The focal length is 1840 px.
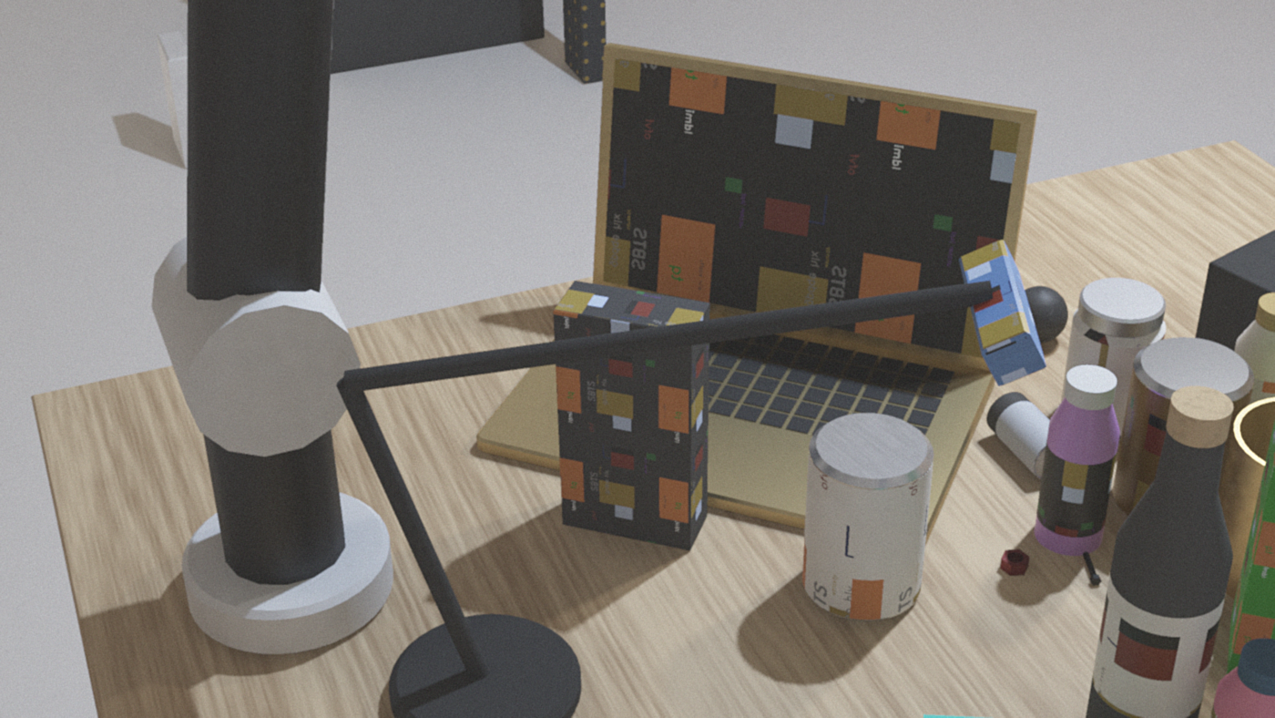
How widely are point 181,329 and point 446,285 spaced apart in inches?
80.58

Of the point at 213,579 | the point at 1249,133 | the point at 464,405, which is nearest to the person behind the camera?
the point at 213,579

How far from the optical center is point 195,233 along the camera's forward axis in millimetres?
994

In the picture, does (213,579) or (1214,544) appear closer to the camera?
(1214,544)

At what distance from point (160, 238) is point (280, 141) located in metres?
2.334

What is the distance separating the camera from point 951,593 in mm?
1148

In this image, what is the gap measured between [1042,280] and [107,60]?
2813 mm

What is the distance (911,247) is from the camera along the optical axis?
1.320 m

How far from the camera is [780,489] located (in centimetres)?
121.8

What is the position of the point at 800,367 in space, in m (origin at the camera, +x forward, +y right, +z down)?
(1.337, 0.119, 0.006)

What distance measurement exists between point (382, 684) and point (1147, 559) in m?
0.446

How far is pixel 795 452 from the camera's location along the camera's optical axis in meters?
1.253

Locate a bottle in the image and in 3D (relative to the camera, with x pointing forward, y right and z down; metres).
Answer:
(1168, 574), at (0.944, 0.273, 0.111)

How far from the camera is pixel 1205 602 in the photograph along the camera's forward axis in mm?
953

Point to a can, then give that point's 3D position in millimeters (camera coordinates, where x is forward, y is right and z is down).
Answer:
(866,516), at (1077, 134, 92)

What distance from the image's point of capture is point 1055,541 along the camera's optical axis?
3.856 feet

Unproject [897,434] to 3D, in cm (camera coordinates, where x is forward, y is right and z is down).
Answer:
(110.3, 15.6, 4.5)

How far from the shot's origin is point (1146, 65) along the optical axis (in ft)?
12.278

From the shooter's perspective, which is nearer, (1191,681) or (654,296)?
(1191,681)
